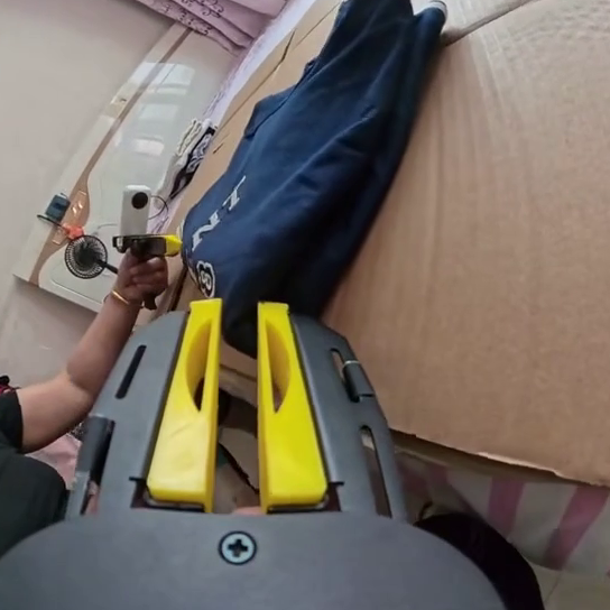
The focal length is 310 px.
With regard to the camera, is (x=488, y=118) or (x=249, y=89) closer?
(x=488, y=118)

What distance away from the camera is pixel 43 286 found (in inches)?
148.56

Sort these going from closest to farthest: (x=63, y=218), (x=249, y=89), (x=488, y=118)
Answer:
(x=488, y=118) → (x=249, y=89) → (x=63, y=218)

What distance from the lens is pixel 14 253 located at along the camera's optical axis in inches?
143.40

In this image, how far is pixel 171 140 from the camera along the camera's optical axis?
4902 millimetres

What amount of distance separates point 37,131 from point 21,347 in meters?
3.879

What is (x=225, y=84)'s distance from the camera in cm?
513.7

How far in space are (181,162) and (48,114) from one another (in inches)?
137.00

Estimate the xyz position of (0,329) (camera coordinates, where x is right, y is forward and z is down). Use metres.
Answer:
(-4.981, 3.542, 0.362)

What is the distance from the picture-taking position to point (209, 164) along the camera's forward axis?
2.560 m

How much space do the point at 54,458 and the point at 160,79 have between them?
695.6 centimetres

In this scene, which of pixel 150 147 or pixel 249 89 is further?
pixel 150 147

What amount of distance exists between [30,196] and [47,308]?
78.51 inches

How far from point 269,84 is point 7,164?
16.412ft

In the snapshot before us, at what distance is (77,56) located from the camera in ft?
12.711

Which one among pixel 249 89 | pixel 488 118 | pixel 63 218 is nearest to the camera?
pixel 488 118

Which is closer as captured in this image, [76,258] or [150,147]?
[76,258]

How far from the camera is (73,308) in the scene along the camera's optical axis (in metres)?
4.325

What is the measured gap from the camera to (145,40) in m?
4.658

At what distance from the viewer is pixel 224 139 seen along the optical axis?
2.488 m

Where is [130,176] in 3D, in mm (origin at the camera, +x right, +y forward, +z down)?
(-2852, 4492, -2234)

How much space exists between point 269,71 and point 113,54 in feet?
16.518

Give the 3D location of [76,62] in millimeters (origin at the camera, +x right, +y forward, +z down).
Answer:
(-4059, 3886, -4836)
